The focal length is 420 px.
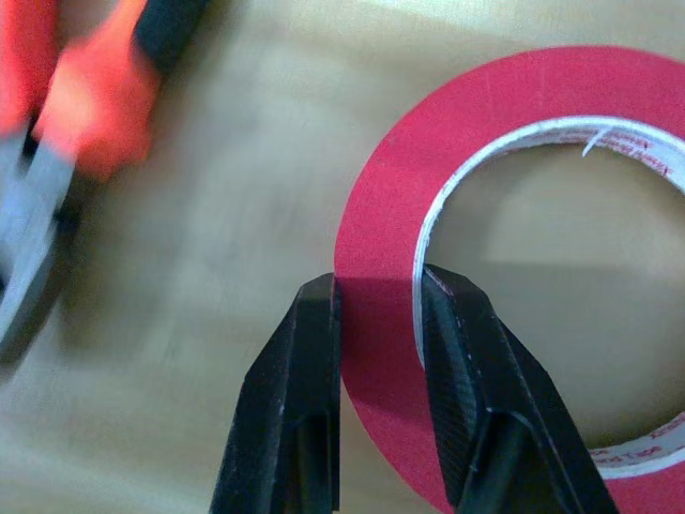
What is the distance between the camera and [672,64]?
0.298 feet

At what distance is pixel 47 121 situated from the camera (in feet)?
0.297

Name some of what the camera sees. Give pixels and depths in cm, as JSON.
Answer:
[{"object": "red tape", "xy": [514, 139], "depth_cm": 9.2}]

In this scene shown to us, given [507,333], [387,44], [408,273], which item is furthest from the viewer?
[387,44]

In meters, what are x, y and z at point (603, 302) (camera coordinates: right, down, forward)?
(0.065, 0.012, 0.102)

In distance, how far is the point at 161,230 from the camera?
109 mm

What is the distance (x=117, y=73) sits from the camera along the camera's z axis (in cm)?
9.3

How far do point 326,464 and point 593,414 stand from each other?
7.3 cm

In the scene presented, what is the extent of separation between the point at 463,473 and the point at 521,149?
7.7 centimetres

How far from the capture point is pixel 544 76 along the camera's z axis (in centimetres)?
9.2

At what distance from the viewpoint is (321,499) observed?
63 millimetres

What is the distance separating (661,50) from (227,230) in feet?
0.397

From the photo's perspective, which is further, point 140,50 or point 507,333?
point 140,50

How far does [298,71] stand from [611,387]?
112 mm

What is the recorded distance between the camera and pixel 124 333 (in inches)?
4.30

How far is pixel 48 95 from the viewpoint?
9.1 cm

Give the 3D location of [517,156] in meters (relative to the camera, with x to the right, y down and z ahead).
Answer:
(0.046, -0.025, 0.105)
